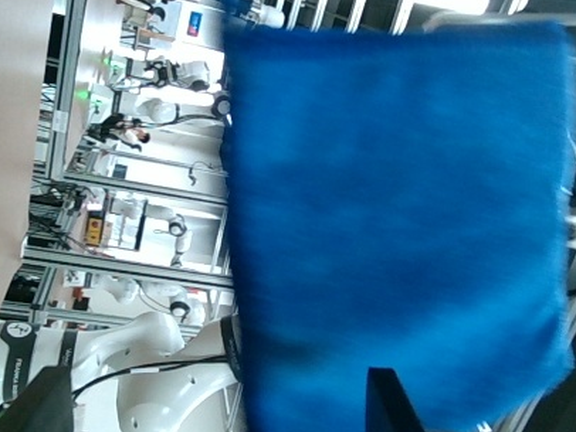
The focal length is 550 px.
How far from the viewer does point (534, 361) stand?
0.26 meters

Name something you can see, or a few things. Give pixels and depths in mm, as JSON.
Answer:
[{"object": "towel", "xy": [399, 247], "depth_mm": 238}]

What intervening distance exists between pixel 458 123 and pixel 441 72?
0.076 ft

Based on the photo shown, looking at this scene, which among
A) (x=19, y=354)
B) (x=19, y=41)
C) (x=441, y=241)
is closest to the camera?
(x=441, y=241)

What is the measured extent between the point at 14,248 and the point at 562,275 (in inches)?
52.19

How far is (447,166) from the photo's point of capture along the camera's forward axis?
0.789 feet

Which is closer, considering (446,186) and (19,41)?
(446,186)

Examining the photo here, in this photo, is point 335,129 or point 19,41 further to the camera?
point 19,41

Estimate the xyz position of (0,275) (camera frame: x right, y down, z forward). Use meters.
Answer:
(-0.644, 0.134, 1.197)

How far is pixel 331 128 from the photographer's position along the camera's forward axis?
0.741ft

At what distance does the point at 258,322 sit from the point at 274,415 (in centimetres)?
4.1

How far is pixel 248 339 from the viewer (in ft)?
0.76

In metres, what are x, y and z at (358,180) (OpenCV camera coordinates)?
(0.029, -0.015, 0.230)

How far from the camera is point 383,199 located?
23.4cm

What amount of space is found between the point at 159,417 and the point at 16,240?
0.72 metres

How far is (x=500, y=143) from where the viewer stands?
0.812 feet

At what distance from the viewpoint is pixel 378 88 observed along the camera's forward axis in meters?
0.23

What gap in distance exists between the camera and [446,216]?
0.797 ft
